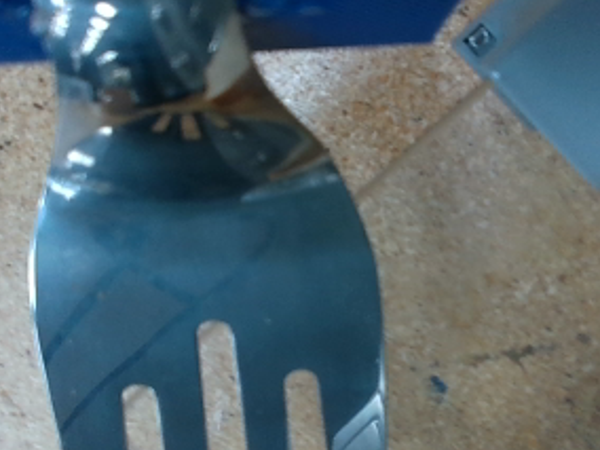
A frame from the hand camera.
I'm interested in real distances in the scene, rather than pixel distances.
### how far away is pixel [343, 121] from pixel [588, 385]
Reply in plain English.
84 mm

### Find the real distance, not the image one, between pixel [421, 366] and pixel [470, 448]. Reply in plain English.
roughly 25 mm

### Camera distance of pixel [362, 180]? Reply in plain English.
It's about 151 mm away.

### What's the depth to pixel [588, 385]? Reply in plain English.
Its depth is about 152 mm.

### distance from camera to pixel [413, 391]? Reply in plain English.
It's roughly 162 mm from the lens.

